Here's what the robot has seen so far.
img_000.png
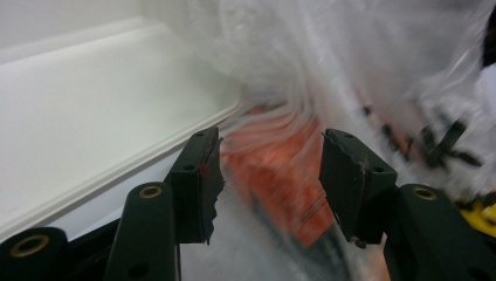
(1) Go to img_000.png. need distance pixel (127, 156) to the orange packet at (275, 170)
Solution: That's roughly 4.8 inches.
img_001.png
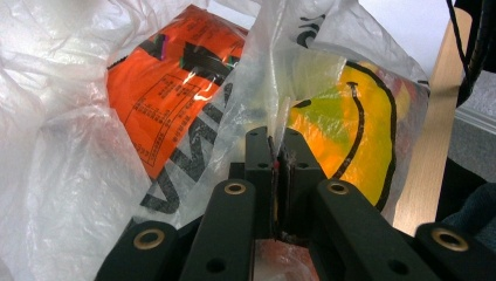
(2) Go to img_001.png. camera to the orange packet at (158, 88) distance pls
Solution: It's about 5.6 inches away.
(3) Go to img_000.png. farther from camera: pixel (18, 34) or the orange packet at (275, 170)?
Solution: It's pixel (18, 34).
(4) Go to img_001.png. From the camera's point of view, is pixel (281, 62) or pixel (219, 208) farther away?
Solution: It's pixel (281, 62).
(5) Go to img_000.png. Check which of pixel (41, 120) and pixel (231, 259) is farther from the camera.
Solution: My answer is pixel (41, 120).
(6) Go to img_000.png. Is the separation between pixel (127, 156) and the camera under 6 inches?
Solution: No.
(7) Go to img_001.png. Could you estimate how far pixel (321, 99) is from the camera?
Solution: Roughly 4.8 inches from the viewpoint.
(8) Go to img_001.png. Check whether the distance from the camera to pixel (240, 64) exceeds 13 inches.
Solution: No.
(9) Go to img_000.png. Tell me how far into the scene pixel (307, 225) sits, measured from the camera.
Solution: It's roughly 6.0 inches from the lens.
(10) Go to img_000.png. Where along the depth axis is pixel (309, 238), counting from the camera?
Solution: Pixel (309, 238) sits about 6.0 inches away.
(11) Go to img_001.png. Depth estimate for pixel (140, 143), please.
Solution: 5.4 inches from the camera.
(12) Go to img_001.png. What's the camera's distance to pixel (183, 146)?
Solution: Around 5.1 inches.
